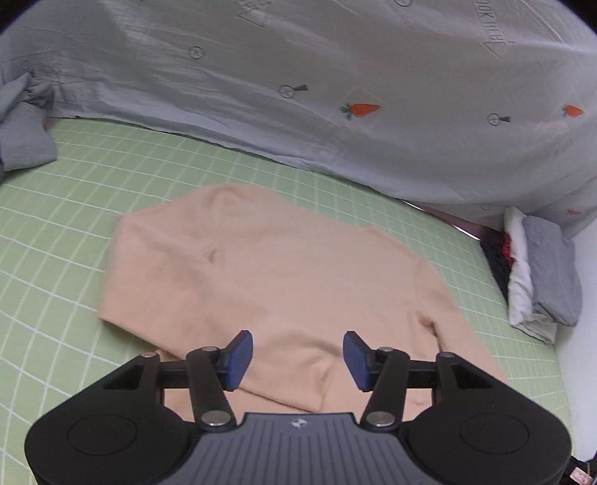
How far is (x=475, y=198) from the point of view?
1.789 feet

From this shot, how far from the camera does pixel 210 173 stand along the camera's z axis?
420 mm

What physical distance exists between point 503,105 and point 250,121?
19.93 inches

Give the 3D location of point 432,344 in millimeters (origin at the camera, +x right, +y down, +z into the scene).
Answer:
(196, 106, 363)

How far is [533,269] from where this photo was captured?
0.48m

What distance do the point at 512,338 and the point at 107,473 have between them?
0.68 metres

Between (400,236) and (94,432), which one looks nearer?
(94,432)

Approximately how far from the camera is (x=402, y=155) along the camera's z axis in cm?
50.7

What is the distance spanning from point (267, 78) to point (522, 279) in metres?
0.69

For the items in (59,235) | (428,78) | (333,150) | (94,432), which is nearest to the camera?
(94,432)

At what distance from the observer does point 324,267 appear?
0.38m

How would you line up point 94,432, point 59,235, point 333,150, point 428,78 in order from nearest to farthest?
1. point 94,432
2. point 59,235
3. point 428,78
4. point 333,150

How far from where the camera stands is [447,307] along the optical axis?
42.0 cm

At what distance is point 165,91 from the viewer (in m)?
0.42

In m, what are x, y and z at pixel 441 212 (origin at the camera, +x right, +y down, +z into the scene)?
(0.361, -0.150, 0.621)

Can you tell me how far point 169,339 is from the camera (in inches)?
9.12

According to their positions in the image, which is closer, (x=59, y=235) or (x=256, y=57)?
(x=59, y=235)

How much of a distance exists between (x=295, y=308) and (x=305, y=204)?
0.674 ft

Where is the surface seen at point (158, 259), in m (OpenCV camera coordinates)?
(-0.141, -0.013, 0.258)

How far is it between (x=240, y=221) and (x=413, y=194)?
1.306ft

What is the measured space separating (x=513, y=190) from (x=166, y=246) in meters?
0.72

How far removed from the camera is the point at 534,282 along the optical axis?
0.47 metres

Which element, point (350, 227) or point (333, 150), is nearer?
point (350, 227)
